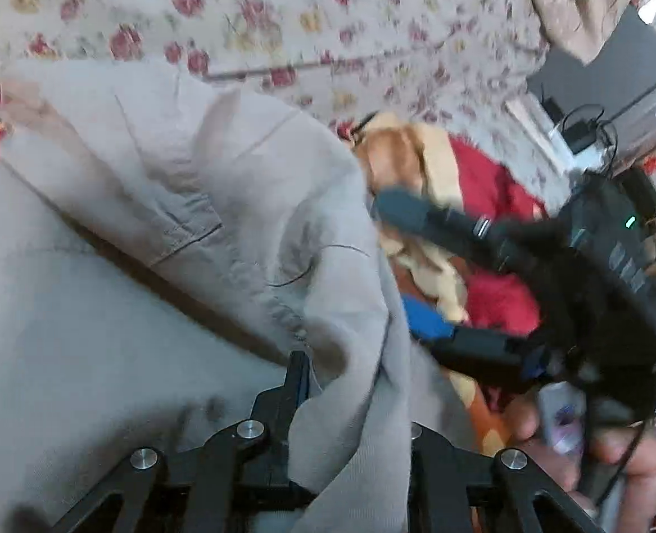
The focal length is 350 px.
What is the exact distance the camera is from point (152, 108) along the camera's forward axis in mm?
121

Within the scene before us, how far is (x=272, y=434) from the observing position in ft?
0.271

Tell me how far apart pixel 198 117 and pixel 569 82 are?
728 millimetres

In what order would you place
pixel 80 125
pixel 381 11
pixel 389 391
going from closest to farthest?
pixel 389 391
pixel 80 125
pixel 381 11

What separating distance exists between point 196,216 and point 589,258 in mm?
138

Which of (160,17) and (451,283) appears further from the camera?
(451,283)

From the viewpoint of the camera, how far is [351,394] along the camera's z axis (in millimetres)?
82

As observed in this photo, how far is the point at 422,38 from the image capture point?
337mm

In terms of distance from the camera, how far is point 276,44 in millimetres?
264

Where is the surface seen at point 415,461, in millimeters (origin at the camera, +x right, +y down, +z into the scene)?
(21, 47, 72)

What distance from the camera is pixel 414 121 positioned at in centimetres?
39.3

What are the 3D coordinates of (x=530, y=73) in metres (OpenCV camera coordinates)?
(0.395, -0.384, 0.520)

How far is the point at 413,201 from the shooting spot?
118 mm

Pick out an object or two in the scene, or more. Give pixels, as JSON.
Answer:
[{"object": "grey garment", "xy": [117, 320]}]

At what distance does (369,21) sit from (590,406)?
1.227 feet

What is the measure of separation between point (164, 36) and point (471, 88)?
16.70 inches

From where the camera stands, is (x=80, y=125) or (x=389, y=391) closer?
(x=389, y=391)

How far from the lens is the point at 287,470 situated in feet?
0.231
